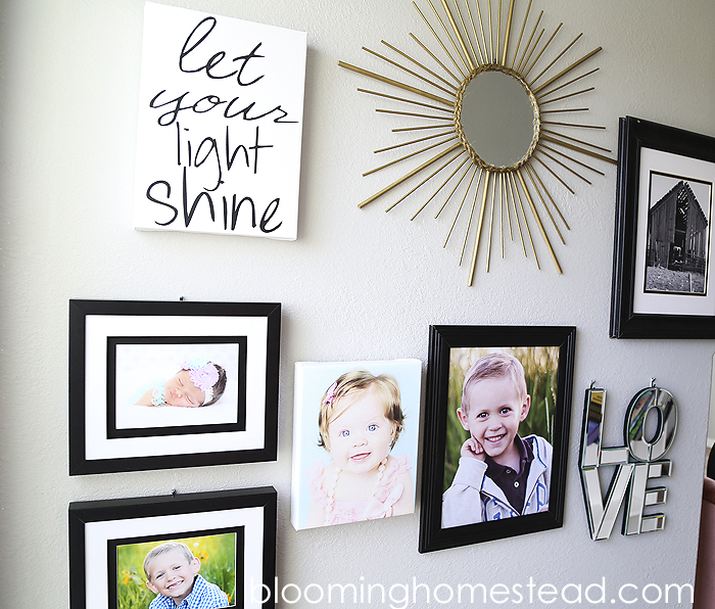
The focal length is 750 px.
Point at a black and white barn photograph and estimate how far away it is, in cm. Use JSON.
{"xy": [677, 234], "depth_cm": 185.1}
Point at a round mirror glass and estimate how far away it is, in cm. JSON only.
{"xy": [497, 118], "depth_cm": 160.6}
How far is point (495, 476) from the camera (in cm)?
165.2
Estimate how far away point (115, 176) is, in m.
1.338
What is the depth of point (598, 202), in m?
1.750
